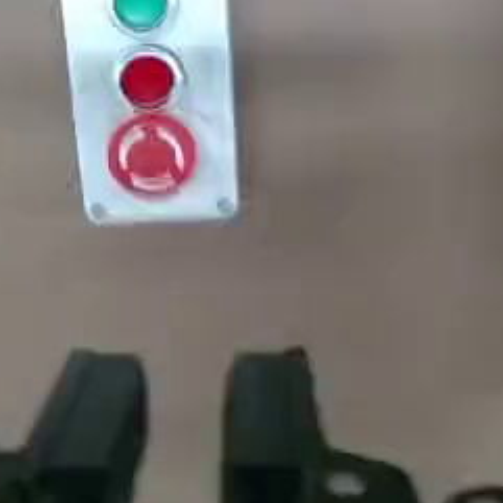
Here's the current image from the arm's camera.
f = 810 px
- Measure the width of the red emergency stop button at (153, 149) from the image. Roughly is fine. Spell it out.
- four centimetres
- how wide is the smaller red button at (147, 80), more than 3.9 centimetres? (Y/N)
- N
- Taking depth into account, what's the distance between the smaller red button at (147, 80) and the red emergency stop button at (153, 149)? Roughly is fine. Spell it out.
- three centimetres
